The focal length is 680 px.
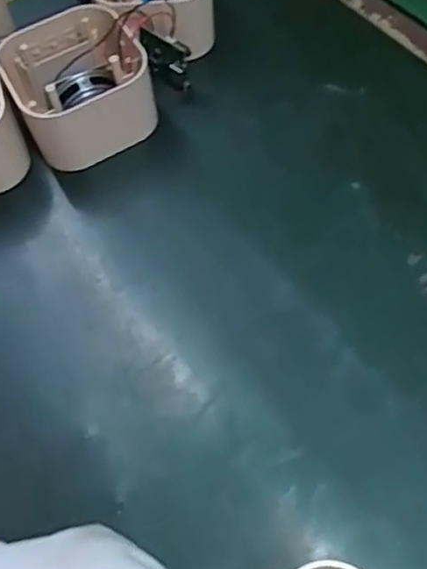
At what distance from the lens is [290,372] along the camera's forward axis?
39.0cm

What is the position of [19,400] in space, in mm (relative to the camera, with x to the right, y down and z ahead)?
(-108, 63, 393)

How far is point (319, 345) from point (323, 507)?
85 mm

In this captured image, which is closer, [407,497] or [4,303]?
[407,497]

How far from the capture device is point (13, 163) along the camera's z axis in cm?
44.3

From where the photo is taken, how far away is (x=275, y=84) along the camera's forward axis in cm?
48.4

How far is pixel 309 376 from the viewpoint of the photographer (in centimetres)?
38.8

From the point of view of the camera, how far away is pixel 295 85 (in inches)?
18.95

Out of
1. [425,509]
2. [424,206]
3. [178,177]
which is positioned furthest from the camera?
[178,177]

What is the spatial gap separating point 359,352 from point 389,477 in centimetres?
6.7

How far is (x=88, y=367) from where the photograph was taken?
0.399 metres

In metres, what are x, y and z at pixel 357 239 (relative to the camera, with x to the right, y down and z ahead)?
(0.089, -0.028, 0.424)

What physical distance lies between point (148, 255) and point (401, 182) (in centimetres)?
17.0

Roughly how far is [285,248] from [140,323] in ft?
0.329

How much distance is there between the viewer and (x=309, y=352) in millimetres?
395

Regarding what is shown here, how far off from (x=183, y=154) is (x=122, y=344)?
0.492 ft

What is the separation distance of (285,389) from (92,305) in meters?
0.125

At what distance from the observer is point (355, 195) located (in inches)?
17.16

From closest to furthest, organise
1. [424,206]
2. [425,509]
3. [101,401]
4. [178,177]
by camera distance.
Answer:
[425,509] < [101,401] < [424,206] < [178,177]

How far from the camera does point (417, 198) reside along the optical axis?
1.414 feet

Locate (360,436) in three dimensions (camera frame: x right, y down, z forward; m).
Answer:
(0.077, 0.078, 0.371)

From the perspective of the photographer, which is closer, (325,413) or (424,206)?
(325,413)

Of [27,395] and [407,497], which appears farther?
[27,395]
